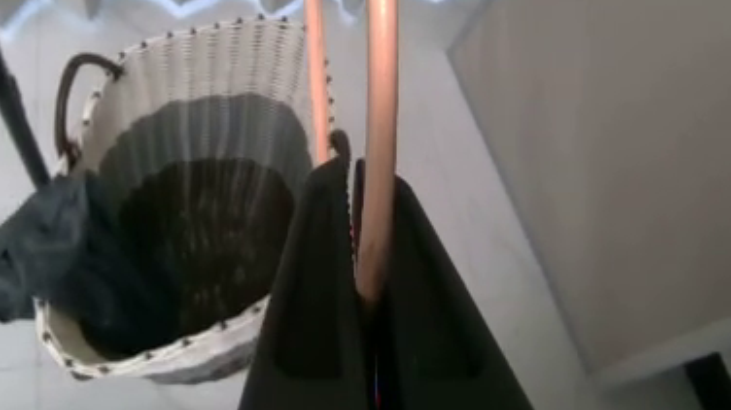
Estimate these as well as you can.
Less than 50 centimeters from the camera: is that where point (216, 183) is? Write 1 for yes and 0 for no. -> 0
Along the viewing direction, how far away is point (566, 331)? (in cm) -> ~123 centimeters
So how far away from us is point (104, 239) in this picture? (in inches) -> ~27 inches
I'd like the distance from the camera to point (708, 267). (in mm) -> ~965 millimeters
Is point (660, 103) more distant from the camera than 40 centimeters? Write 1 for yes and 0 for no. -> 1
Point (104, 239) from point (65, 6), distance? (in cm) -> ~82 centimeters
